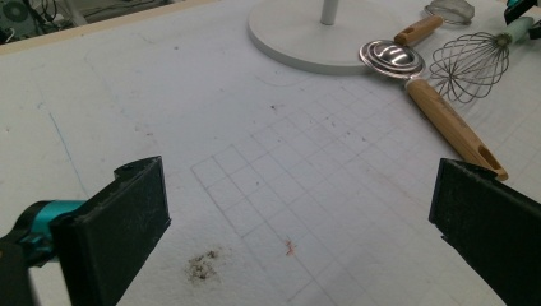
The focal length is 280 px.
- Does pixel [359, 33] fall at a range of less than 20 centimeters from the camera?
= nope
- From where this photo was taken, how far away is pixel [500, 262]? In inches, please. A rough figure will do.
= 3
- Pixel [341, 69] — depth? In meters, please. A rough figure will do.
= 0.30
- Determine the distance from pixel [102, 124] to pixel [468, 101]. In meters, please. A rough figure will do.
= 0.36
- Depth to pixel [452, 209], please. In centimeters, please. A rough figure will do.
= 9
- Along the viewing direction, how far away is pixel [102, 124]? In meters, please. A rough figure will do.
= 0.24
